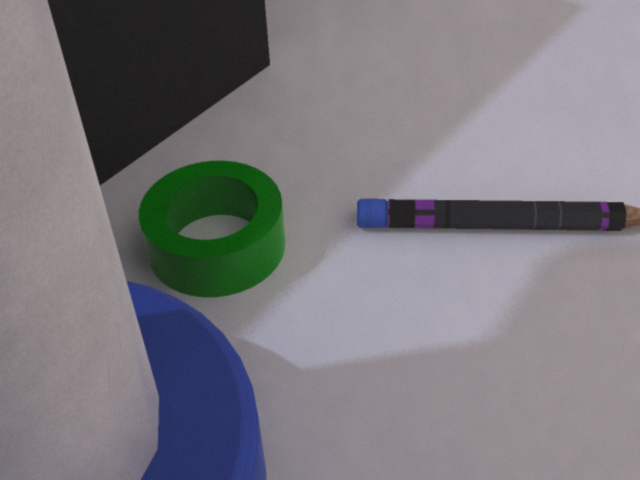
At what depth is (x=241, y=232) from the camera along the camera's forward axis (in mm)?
274

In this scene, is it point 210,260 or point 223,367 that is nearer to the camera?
point 223,367

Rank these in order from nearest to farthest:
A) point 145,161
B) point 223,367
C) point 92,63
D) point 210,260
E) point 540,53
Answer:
point 223,367 → point 210,260 → point 92,63 → point 145,161 → point 540,53

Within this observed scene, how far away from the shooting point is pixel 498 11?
40.5 cm

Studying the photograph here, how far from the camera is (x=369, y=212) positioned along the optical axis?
0.964 ft

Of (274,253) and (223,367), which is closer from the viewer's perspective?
(223,367)

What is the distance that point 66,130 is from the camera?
138 mm

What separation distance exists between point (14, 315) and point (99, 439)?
0.143 ft

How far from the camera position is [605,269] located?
0.931ft

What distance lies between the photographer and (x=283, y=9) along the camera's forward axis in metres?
0.412

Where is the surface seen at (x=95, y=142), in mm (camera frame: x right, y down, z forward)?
(-83, -36, 311)

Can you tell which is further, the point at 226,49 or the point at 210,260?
the point at 226,49

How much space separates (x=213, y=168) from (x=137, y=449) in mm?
131

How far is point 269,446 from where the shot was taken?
0.239 metres

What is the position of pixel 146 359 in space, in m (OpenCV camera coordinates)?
(-0.040, 0.028, 0.197)

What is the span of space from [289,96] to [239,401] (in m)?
0.182

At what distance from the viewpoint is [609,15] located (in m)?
0.399

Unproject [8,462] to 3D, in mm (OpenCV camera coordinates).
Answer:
(-57, 41, 156)

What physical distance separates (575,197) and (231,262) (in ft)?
0.427

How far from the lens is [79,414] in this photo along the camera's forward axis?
16.2cm

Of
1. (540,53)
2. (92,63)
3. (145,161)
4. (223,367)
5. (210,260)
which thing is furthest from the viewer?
(540,53)

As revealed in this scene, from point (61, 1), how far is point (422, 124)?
14.7cm

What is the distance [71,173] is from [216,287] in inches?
5.51
